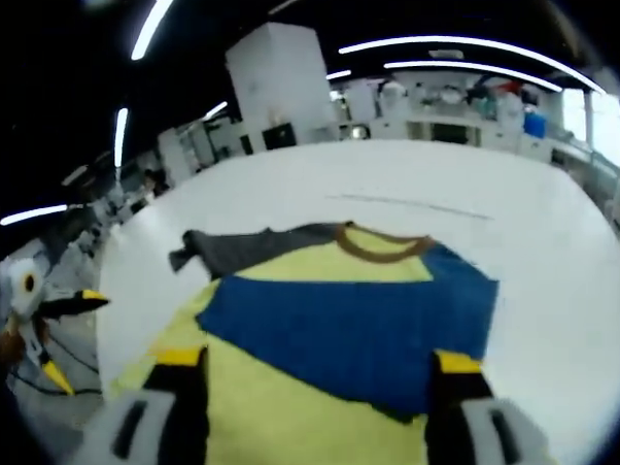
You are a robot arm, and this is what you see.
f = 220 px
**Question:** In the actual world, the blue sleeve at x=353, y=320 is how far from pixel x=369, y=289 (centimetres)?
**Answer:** 4.1 cm or so.

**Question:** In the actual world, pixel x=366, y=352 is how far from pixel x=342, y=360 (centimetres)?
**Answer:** 2.1 cm or so.

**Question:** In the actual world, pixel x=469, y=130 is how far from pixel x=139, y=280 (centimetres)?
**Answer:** 336.8 cm or so.

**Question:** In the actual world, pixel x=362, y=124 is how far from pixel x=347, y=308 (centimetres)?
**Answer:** 244.1 cm or so.

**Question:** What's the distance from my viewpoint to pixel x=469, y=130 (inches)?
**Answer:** About 81.7 in.

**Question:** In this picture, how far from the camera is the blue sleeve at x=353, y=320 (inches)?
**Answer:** Estimated at 7.3 in.

